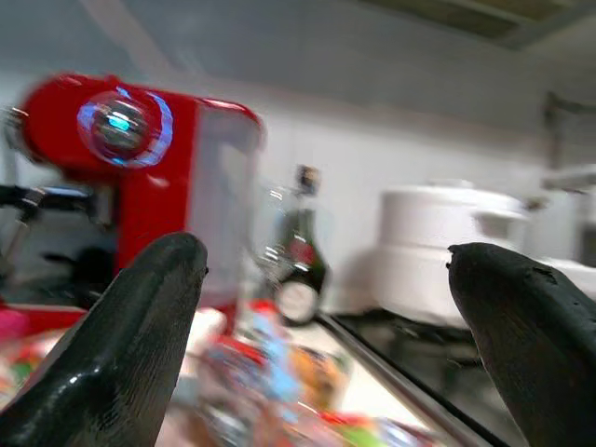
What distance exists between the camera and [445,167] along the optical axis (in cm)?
78.9

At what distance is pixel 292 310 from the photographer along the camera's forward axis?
535 millimetres

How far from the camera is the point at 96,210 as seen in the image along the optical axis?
17.39 inches

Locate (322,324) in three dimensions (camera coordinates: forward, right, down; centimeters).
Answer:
(56.9, 3.7, 15.9)

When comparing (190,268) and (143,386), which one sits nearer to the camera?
(143,386)

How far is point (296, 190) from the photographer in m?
0.580

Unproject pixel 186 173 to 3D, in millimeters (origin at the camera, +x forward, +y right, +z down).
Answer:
(392, -115, -47)

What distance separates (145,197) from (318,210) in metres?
0.339

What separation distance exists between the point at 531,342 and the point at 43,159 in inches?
16.62

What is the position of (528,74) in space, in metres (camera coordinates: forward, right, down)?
(0.836, 0.511, -0.319)

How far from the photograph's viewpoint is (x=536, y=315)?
6.7 cm

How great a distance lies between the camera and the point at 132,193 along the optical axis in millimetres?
380

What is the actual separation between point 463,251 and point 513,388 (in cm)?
3.2

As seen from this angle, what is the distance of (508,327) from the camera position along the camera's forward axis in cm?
7.5

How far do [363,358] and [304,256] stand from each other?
0.532 feet

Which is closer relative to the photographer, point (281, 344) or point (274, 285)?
point (281, 344)

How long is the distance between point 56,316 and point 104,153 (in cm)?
16.3

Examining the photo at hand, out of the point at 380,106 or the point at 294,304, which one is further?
the point at 380,106

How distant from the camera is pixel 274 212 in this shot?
0.587 meters

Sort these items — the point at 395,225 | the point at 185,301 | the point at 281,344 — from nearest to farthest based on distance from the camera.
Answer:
the point at 185,301
the point at 281,344
the point at 395,225

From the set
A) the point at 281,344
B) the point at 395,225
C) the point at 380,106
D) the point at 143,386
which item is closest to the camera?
the point at 143,386

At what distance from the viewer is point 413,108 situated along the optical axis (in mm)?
779

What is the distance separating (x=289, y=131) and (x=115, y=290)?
62.6cm
